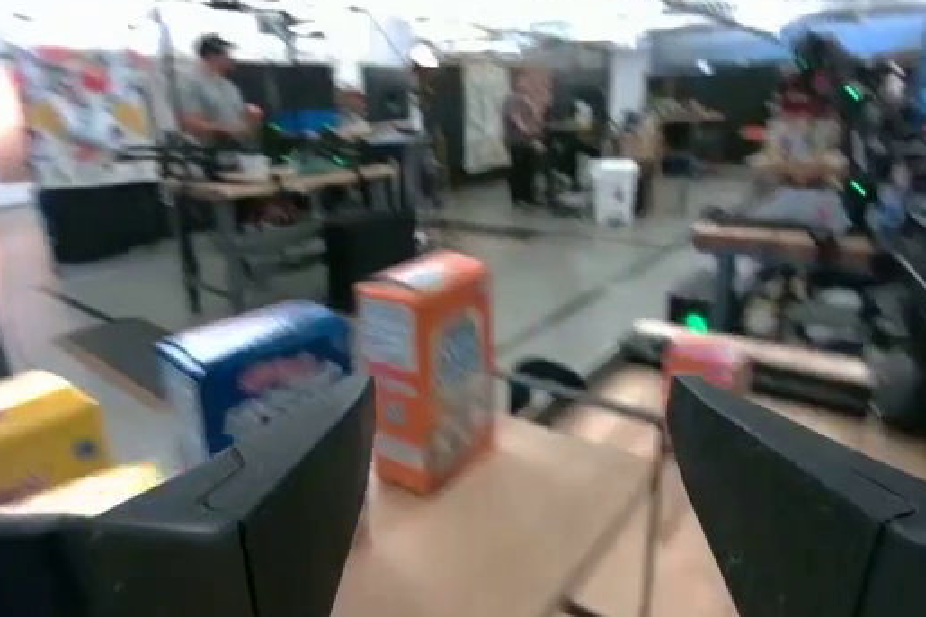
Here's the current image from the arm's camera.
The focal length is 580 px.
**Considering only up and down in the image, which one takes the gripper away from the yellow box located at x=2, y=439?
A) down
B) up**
B) up

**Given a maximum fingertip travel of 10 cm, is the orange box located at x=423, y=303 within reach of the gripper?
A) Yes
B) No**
B) No

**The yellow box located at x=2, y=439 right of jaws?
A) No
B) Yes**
A) No

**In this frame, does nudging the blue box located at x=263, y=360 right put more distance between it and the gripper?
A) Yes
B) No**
B) No

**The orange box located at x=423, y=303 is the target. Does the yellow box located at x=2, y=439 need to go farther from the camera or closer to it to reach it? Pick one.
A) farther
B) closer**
A) farther

